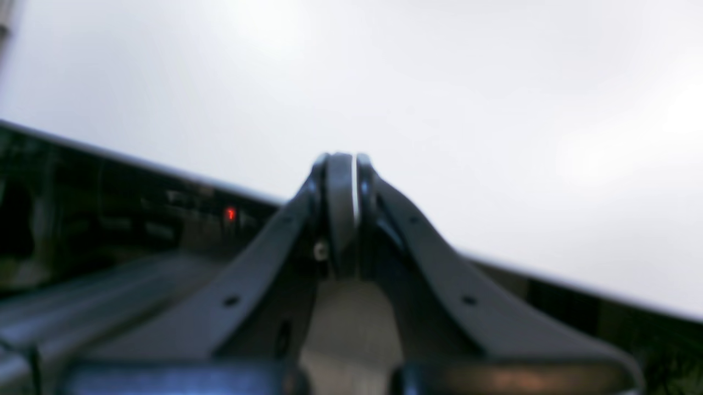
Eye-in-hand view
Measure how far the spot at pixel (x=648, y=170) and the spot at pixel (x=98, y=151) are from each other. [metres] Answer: 0.345 metres.
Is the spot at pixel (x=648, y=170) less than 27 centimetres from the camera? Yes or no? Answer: Yes.
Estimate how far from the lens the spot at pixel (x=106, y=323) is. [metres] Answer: 0.182 metres.
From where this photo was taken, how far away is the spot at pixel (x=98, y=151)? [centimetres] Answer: 20.0 centimetres.
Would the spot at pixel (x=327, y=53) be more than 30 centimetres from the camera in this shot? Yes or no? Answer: No.
